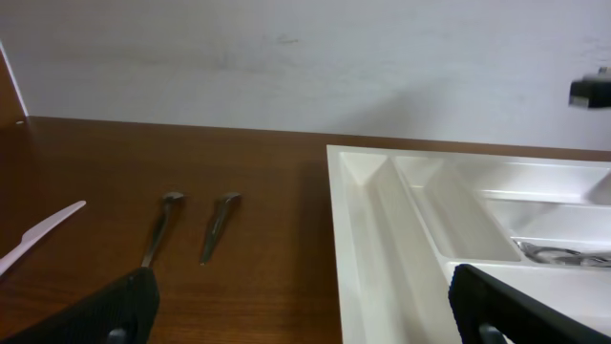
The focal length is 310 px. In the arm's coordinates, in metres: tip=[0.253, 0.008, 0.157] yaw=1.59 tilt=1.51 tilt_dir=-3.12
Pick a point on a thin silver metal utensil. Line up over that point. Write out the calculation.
Thin silver metal utensil: at (227, 201)
Where the gripper would land: below the picture
Offset right in the picture ≈ -0.095 m
Offset up in the picture ≈ 0.272 m
Picture right, in the arm's axes = (cos(yaw), sin(yaw)) = (cos(1.59), sin(1.59)) = (-0.019, 1.000)
Picture up, in the arm's axes = (-sin(yaw), cos(yaw)) = (-1.000, -0.019)
Move = offset right · picture right + offset up · picture up = -0.095 · (-0.019, 1.000) + 0.272 · (-1.000, -0.019) = (-0.270, -0.100) m
Target = tip + move = (0.253, 0.008) + (-0.270, -0.100) = (-0.017, -0.092) m
Length of the move = √((-0.270)² + (-0.100)²) = 0.288 m
Lined up before the move (within 0.02 m)? 0.288 ≥ 0.02, so no
